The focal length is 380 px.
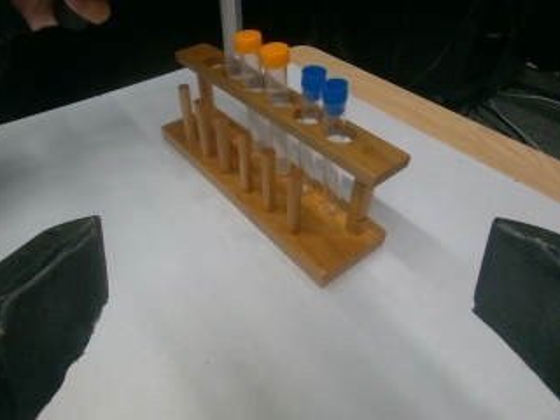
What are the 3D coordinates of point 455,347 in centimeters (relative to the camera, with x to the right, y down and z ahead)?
(11.0, 8.6, 24.7)

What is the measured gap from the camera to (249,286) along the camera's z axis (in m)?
0.273

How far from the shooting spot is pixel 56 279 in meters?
0.065

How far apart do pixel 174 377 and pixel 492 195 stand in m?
0.303

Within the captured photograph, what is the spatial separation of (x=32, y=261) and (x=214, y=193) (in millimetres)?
280

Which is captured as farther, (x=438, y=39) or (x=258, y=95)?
(x=438, y=39)

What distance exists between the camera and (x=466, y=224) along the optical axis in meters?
0.324

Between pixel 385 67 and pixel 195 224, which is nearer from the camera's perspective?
pixel 195 224

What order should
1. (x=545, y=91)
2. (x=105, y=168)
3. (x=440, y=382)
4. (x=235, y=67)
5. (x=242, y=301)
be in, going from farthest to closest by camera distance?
1. (x=545, y=91)
2. (x=105, y=168)
3. (x=235, y=67)
4. (x=242, y=301)
5. (x=440, y=382)

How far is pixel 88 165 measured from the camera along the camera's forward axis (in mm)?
367

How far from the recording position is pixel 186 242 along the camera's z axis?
0.300 metres

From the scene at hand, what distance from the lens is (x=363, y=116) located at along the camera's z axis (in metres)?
0.439

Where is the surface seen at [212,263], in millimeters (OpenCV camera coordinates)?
(-52, 41, 286)

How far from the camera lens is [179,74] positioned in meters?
0.511

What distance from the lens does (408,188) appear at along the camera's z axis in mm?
354

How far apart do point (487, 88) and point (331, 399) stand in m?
1.640

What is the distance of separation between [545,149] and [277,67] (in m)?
1.566

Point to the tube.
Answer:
[231, 30]
